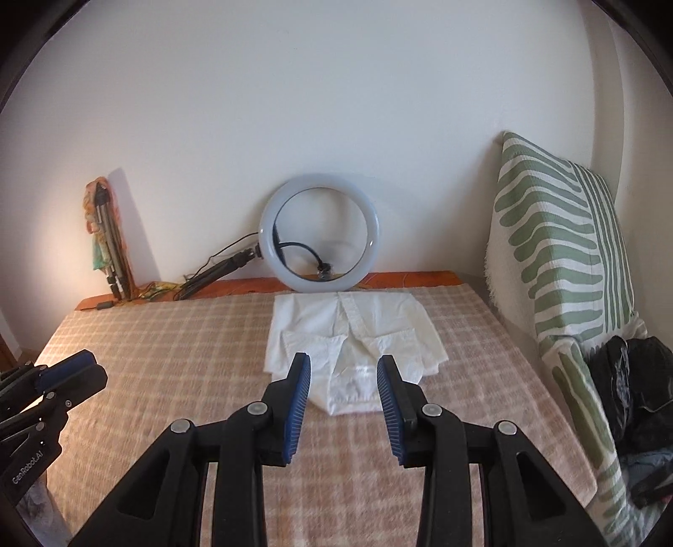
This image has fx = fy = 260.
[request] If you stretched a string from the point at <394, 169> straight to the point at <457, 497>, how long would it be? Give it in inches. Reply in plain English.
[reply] The straight-line distance between the point at <394, 169> and the point at <457, 497> is 22.2 inches.
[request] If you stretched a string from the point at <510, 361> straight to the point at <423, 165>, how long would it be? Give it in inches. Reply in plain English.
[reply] The straight-line distance between the point at <510, 361> and the point at <423, 165> is 17.7 inches.
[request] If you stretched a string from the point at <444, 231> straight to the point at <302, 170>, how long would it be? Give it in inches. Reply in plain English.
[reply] The straight-line distance between the point at <444, 231> and the point at <302, 170> is 14.7 inches.
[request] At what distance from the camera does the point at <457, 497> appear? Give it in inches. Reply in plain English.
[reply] The distance from the camera to the point at <457, 497> is 1.6 inches.
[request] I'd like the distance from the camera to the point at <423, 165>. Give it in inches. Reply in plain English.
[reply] The depth of the point at <423, 165> is 19.6 inches.
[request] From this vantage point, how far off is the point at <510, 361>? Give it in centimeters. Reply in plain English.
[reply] From the lens, the point at <510, 361> is about 40.5 centimeters away.
